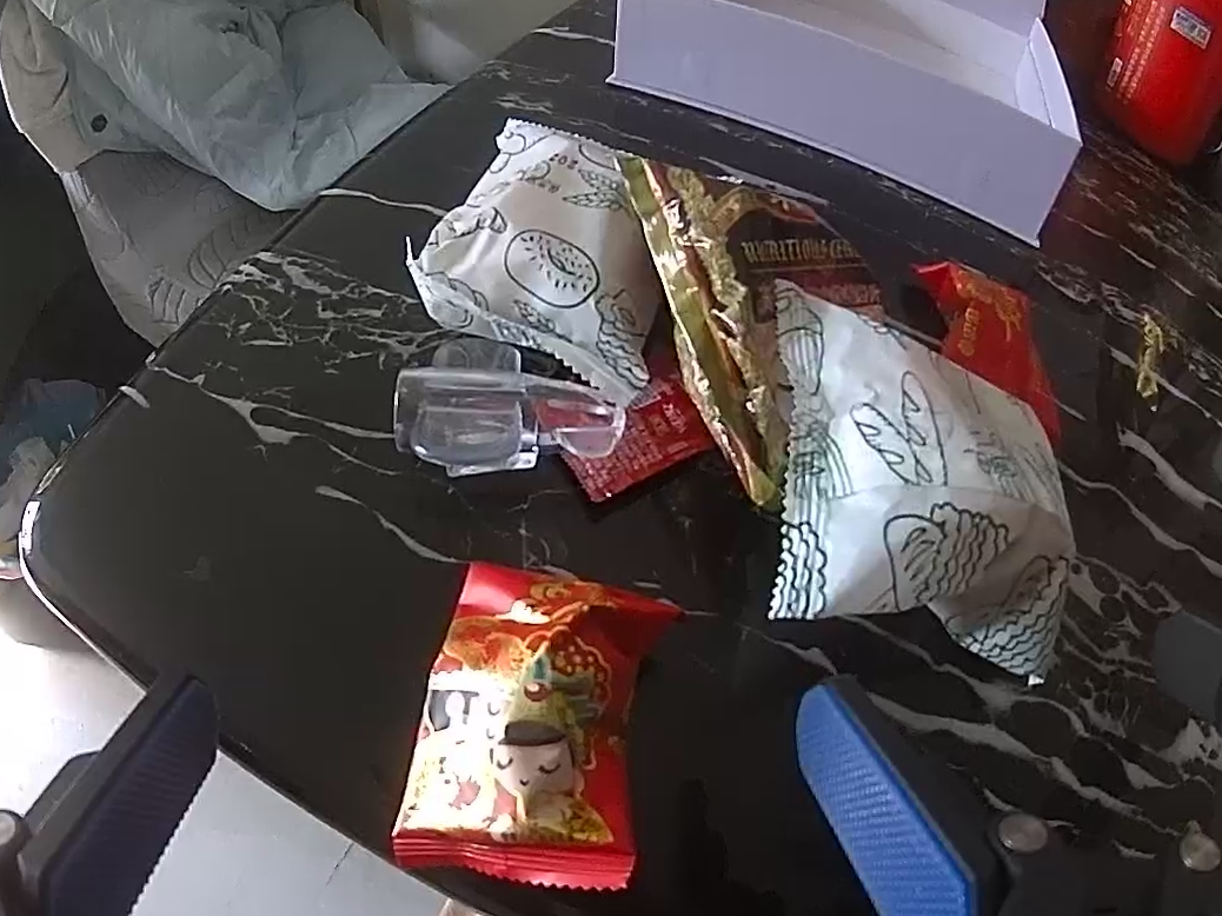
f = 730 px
the red cartoon snack packet at x=516, y=776 broader than 6 cm
Yes or no?
no
Which lies at the greater depth: the red cartoon snack packet at x=516, y=776 or the small red sachet at x=987, y=313?
small red sachet
